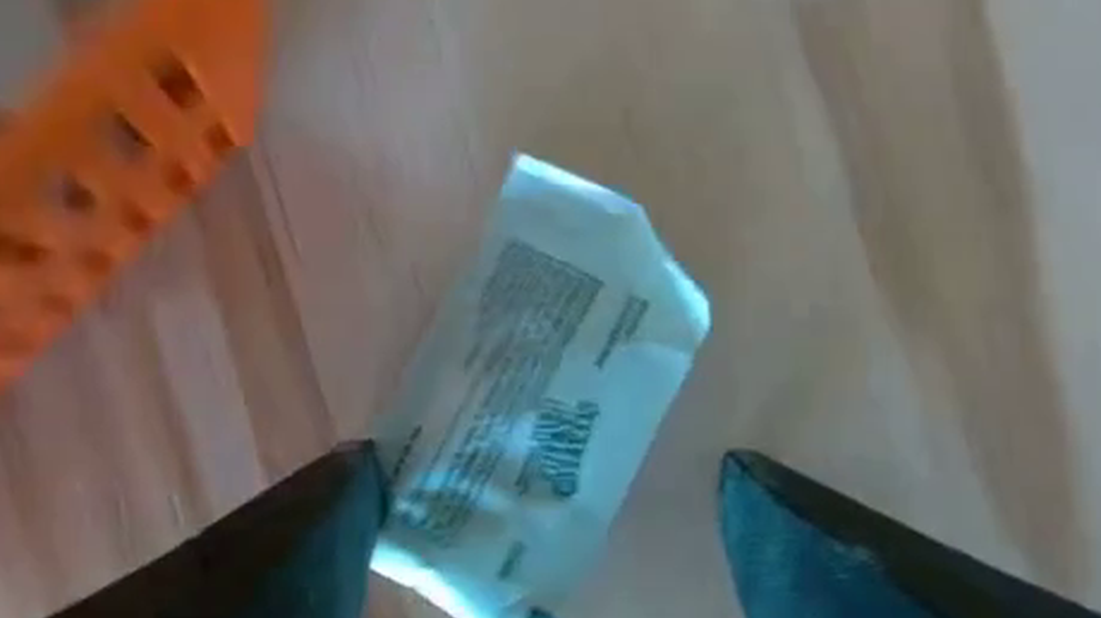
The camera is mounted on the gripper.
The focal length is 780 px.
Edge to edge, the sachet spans 3.2 cm.
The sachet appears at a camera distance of 9.8 cm.
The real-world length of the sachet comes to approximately 5.7 cm.
